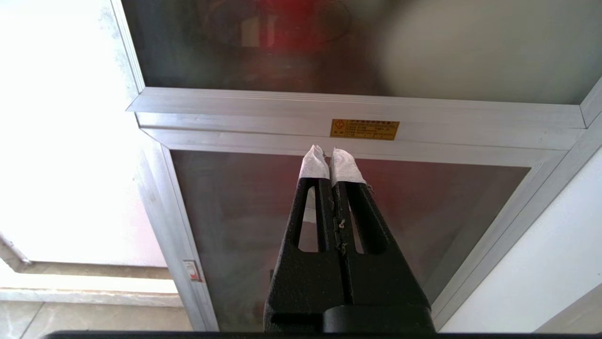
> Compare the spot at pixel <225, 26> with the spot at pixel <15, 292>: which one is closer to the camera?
The spot at pixel <225, 26>.
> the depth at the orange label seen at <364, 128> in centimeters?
39.1 cm.
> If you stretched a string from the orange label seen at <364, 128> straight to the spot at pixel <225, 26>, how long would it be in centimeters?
20.3 cm.
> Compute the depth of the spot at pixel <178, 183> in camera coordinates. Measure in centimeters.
47.3 cm.
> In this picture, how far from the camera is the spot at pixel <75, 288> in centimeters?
102.7 cm.
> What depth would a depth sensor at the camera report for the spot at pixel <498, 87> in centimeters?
36.3 cm.
